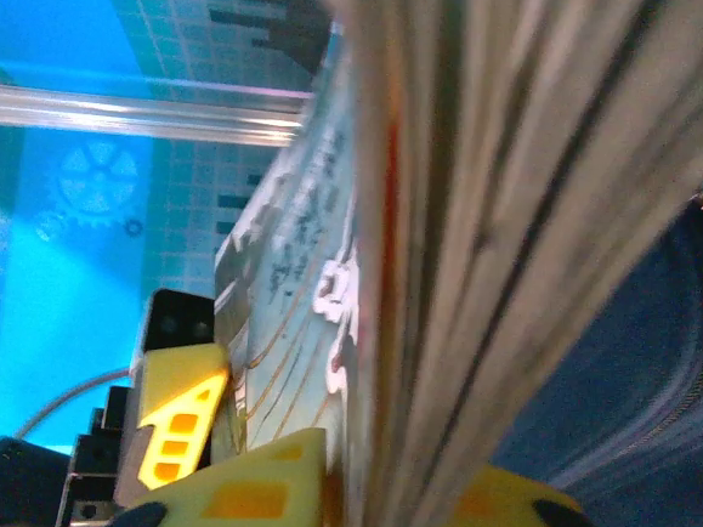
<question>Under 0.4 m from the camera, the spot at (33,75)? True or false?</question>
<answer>False.</answer>
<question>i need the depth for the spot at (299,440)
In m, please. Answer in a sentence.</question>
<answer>Seen from the camera, the spot at (299,440) lies at a depth of 0.08 m.</answer>
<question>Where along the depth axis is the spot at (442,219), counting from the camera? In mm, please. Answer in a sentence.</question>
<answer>Measured from the camera, the spot at (442,219) is 55 mm away.</answer>
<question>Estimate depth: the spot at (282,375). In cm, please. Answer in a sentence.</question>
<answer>The spot at (282,375) lies at roughly 13 cm from the camera.</answer>
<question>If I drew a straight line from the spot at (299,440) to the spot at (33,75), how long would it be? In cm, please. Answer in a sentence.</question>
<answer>As the crow flies, the spot at (299,440) to the spot at (33,75) is 79 cm.</answer>
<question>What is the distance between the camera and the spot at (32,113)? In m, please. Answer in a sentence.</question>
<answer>From the lens, the spot at (32,113) is about 0.70 m away.</answer>
